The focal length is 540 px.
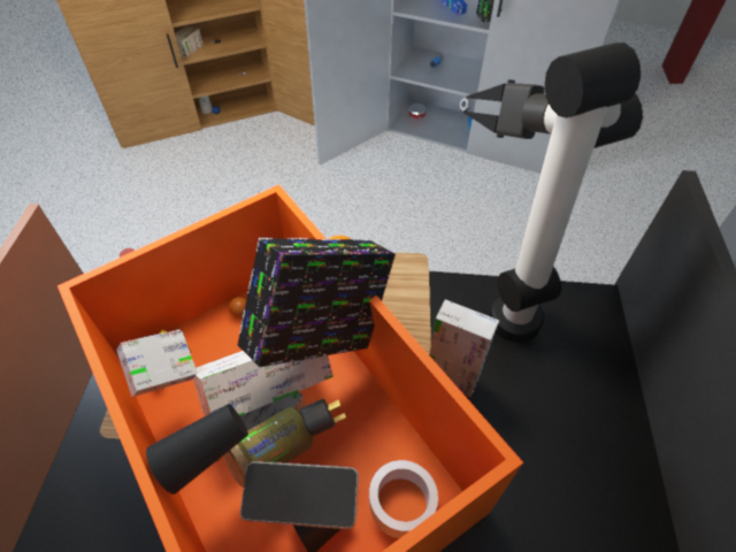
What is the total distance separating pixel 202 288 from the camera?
39.66 inches

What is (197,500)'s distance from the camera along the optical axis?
0.837 meters

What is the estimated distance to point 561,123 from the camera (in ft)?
2.334

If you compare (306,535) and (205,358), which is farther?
(205,358)

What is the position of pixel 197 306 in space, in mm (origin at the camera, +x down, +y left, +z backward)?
(59, 331, -1032)

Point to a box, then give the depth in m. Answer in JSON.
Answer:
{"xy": [156, 362], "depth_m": 0.766}

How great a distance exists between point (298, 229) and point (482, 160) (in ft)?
5.603

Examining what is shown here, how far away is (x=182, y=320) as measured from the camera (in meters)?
1.033

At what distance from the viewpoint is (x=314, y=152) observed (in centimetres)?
251.0

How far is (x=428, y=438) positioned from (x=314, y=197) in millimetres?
1601

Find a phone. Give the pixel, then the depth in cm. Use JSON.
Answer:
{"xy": [300, 495], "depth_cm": 70.2}

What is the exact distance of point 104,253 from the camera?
2.126 m

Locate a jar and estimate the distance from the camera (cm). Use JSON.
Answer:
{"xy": [270, 443], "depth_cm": 75.4}

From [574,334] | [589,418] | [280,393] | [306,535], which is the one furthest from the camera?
[574,334]

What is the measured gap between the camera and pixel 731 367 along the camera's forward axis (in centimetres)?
73.0

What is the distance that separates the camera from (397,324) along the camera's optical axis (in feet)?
2.578

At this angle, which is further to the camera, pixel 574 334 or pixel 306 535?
pixel 574 334

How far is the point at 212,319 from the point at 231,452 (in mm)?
368

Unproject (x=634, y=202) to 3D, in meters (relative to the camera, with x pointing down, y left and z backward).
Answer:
(-0.299, -1.084, -2.308)

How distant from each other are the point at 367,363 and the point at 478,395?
200 millimetres
